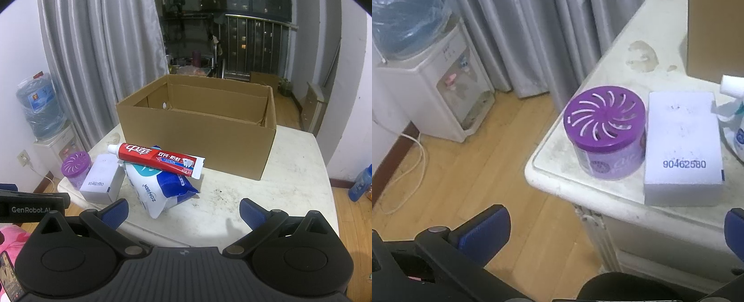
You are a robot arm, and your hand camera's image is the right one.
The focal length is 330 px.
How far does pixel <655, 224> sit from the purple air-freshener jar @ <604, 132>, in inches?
3.0 in
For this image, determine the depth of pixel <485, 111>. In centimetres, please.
116.6 cm
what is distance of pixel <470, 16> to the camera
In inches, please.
37.2 in
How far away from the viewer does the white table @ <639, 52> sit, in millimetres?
361 mm
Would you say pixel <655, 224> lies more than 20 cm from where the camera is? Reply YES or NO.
YES
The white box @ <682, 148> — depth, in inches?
9.0 in
